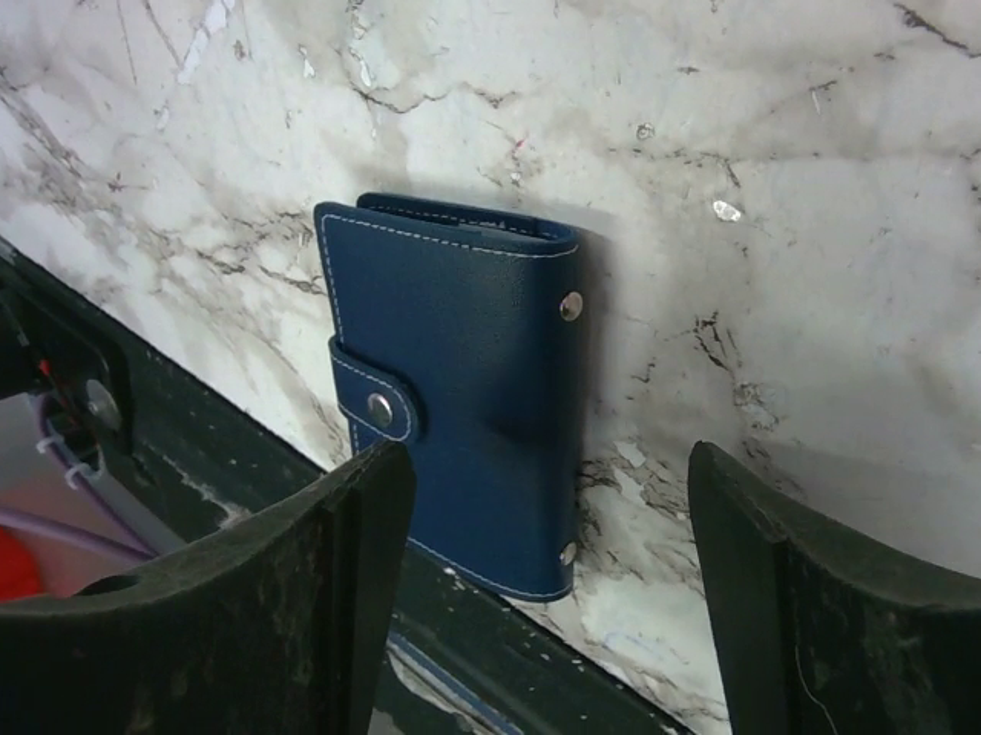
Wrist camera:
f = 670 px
- In which lateral direction, left or right, does the card holder near (x=456, y=345) sit relative to the gripper?
- Left
- Guess how far the card holder near (x=456, y=345) is from the lens. No need to be exact.
- 16cm
